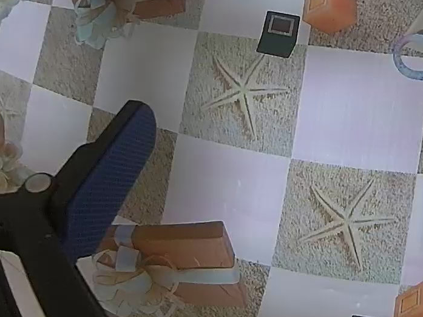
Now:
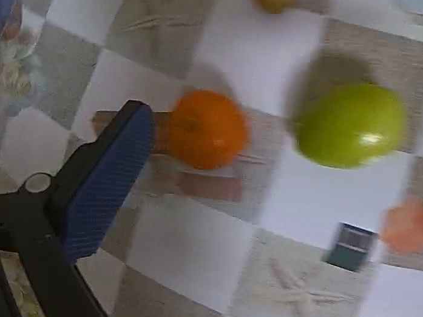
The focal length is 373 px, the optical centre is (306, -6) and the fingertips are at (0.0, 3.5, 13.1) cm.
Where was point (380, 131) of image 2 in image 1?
out of view
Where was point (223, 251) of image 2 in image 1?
[173, 66]
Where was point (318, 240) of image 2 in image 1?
[251, 33]
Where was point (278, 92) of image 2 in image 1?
out of view
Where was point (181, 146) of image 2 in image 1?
out of view
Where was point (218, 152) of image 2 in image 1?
out of view
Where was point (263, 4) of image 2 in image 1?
out of view
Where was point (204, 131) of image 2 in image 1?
out of view
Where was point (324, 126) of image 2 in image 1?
out of view
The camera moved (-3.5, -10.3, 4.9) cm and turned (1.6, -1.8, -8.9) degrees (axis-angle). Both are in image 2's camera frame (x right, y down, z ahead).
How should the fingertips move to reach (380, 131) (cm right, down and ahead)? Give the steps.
Same point in image 1: out of view, so can't triangulate
Estimated depth ≈ 15.3 cm
Right of the camera ≈ 3.2 cm
Down from the camera ≈ 6.0 cm
Offset = (right, down, depth) − fingertips = (3.2, 6.0, 15.3) − (0.0, 3.5, 13.1) = (3.2, 2.5, 2.2) cm
Between the fingers? no
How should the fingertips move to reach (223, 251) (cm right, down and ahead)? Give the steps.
Same point in image 1: (173, 66)
Lens distortion: too large to triangulate
Estimated depth ≈ 16.0 cm
Right of the camera ≈ -4.4 cm
Down from the camera ≈ 13.7 cm
Offset = (right, down, depth) − fingertips = (-4.4, 13.7, 16.0) − (0.0, 3.5, 13.1) = (-4.4, 10.2, 2.9) cm
Between the fingers? no
